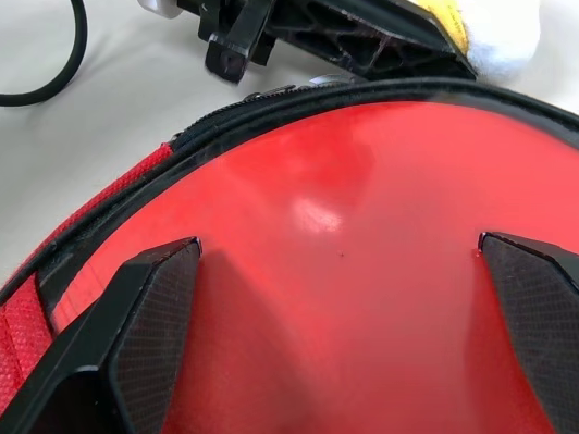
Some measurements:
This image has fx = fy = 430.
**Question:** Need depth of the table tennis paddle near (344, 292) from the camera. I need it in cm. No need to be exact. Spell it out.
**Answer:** ten centimetres

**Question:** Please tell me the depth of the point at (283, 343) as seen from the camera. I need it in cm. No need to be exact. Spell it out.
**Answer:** ten centimetres

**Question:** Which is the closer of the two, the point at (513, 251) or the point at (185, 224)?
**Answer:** the point at (513, 251)

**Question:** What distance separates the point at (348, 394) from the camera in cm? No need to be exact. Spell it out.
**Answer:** nine centimetres

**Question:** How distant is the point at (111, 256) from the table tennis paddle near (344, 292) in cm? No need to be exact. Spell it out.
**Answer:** six centimetres

